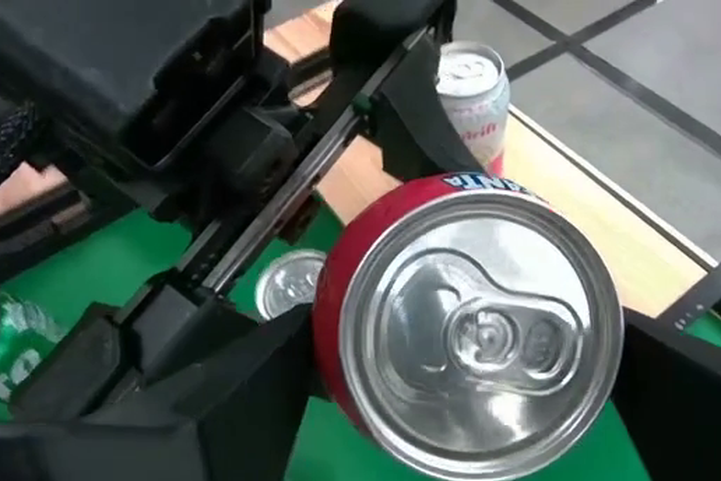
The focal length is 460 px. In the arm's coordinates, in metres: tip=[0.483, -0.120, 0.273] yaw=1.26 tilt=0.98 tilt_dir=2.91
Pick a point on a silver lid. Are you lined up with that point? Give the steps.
Silver lid: pixel (479, 333)
Going straight down, the gripper lands at: (468, 325)
Gap right in the image ≈ 0.003 m
Gap up in the image ≈ -0.013 m
Image right, in the arm's axes = (cos(yaw), sin(yaw)) = (cos(1.26), sin(1.26)) = (0.306, 0.952)
Image up, in the arm's axes = (-sin(yaw), cos(yaw)) = (-0.952, 0.306)
Move = gap right × image right + gap up × image up = 0.003 × (0.306, 0.952) + (-0.013) × (-0.952, 0.306) = (0.013, -0.001) m
Target = tip + move = (0.483, -0.120) + (0.013, -0.001) = (0.496, -0.121) m
Distance to move = √(0.013² + (-0.001)²) = 0.013 m
Lined up (within 0.02 m)? 0.013 < 0.02, so yes
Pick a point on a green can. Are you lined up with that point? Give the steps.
Green can: pixel (21, 333)
Going straight down, the gripper lands at: (468, 325)
Gap right in the image ≈ -0.298 m
Gap up in the image ≈ 0.079 m
Image right, in the arm's axes = (cos(yaw), sin(yaw)) = (cos(1.26), sin(1.26)) = (0.306, 0.952)
Image up, in the arm's axes = (-sin(yaw), cos(yaw)) = (-0.952, 0.306)
Move = gap right × image right + gap up × image up = -0.298 × (0.306, 0.952) + 0.079 × (-0.952, 0.306) = (-0.166, -0.260) m
Target = tip + move = (0.483, -0.120) + (-0.166, -0.260) = (0.317, -0.380) m
Distance to move = √((-0.166)² + (-0.260)²) = 0.308 m
Lined up (within 0.02 m)? 0.308 ≥ 0.02, so no
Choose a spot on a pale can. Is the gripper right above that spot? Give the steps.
Pale can: pixel (471, 84)
Going straight down, the gripper lands at: (468, 325)
Gap right in the image ≈ 0.010 m
Gap up in the image ≈ 0.212 m
Image right, in the arm's axes = (cos(yaw), sin(yaw)) = (cos(1.26), sin(1.26)) = (0.306, 0.952)
Image up, in the arm's axes = (-sin(yaw), cos(yaw)) = (-0.952, 0.306)
Move = gap right × image right + gap up × image up = 0.010 × (0.306, 0.952) + 0.212 × (-0.952, 0.306) = (-0.199, 0.074) m
Target = tip + move = (0.483, -0.120) + (-0.199, 0.074) = (0.284, -0.046) m
Distance to move = √((-0.199)² + 0.074²) = 0.212 m
Lined up (within 0.02 m)? 0.212 ≥ 0.02, so no
